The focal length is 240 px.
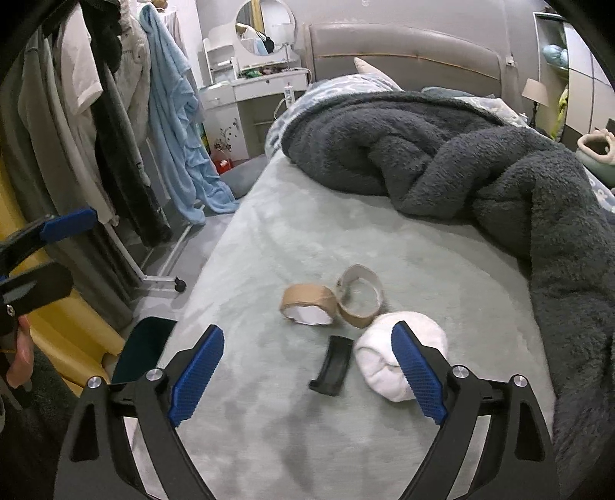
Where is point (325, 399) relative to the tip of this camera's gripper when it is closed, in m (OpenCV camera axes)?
(0.013, 0.071, 0.030)

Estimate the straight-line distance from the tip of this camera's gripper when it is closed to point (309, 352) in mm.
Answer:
75

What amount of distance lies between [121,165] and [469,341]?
0.766m

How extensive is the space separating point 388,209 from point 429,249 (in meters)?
0.099

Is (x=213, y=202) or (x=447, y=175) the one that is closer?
(x=447, y=175)

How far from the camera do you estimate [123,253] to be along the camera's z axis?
71.6 cm

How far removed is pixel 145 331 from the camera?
16.68 inches

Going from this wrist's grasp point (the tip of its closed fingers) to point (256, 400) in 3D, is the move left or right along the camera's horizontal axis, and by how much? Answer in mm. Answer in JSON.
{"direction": "left", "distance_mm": 41}

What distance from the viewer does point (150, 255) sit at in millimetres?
1019

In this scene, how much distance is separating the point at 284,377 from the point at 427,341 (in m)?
0.114

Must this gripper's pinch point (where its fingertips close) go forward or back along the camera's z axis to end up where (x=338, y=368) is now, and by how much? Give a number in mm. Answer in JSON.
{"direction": "forward", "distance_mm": 44}

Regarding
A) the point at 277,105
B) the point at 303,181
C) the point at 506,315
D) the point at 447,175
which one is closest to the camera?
the point at 506,315

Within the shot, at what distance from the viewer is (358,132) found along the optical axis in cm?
28.3

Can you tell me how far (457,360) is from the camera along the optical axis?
0.528 feet

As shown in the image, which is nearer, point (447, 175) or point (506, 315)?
point (506, 315)

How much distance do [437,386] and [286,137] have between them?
18.88 inches

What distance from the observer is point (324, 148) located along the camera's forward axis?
12.93 inches

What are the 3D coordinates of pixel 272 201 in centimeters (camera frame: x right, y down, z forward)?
(-5.8, -9.6, 38.4)

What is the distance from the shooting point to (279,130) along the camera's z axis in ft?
2.256

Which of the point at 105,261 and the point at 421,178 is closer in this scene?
the point at 421,178

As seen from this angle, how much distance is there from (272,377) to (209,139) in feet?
5.632

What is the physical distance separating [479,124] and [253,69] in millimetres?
1628

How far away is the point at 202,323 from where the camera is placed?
0.745ft

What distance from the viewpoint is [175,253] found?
102.8 cm

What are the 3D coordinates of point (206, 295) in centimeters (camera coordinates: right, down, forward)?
(-11.9, 4.3, 26.0)

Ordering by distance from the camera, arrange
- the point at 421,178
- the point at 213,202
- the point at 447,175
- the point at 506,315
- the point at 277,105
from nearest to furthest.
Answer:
the point at 506,315
the point at 447,175
the point at 421,178
the point at 213,202
the point at 277,105

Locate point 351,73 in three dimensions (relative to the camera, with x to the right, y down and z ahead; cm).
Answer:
(27.4, -115.7, 111.9)
